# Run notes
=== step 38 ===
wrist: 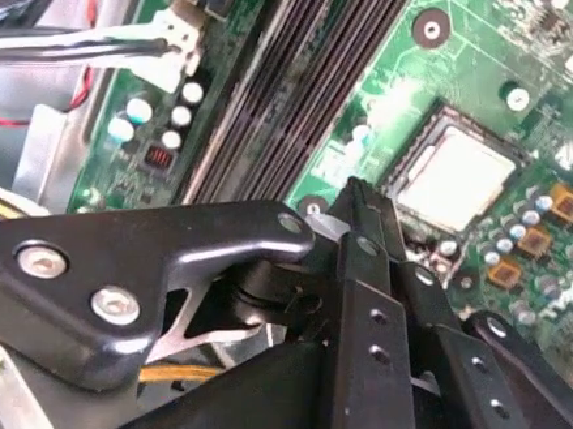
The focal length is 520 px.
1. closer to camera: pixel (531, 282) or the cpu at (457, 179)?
The cpu at (457, 179)
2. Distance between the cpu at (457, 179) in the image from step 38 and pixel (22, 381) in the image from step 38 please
15.2 cm
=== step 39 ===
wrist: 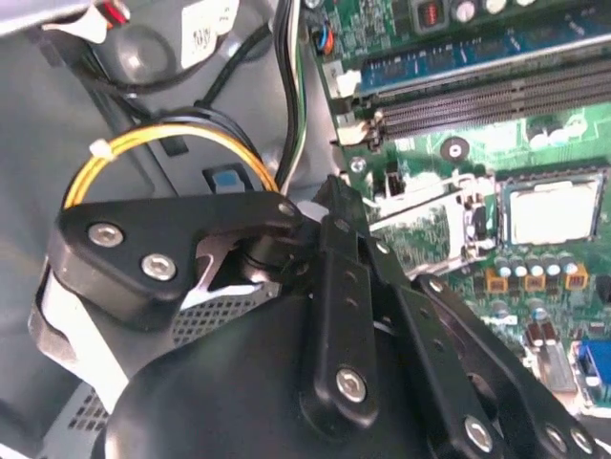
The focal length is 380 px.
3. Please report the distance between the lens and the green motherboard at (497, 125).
15.5 cm
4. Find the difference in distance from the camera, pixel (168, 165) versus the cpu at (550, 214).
4.9 cm
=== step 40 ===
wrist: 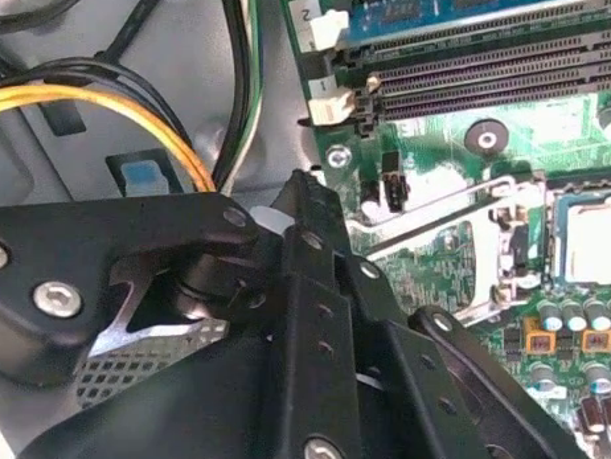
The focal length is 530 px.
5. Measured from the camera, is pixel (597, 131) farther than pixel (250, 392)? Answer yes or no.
Yes
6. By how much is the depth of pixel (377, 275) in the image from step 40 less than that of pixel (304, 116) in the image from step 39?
3.4 cm
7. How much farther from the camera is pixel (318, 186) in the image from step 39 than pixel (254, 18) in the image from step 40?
6.3 cm
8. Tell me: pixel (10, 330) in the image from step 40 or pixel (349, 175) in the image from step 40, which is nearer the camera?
Pixel (10, 330) in the image from step 40
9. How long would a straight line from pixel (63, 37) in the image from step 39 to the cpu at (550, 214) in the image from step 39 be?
19.4 cm
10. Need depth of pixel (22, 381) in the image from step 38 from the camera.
6.9 cm
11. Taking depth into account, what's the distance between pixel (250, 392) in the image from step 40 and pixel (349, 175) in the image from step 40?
10.4 cm
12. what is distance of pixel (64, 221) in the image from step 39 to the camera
7.2 cm
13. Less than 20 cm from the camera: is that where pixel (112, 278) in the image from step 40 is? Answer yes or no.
Yes
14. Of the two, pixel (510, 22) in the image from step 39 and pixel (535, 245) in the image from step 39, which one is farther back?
Pixel (535, 245) in the image from step 39
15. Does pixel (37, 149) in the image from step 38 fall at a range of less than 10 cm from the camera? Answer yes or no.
No
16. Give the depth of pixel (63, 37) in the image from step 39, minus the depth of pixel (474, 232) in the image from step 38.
-9.5 cm
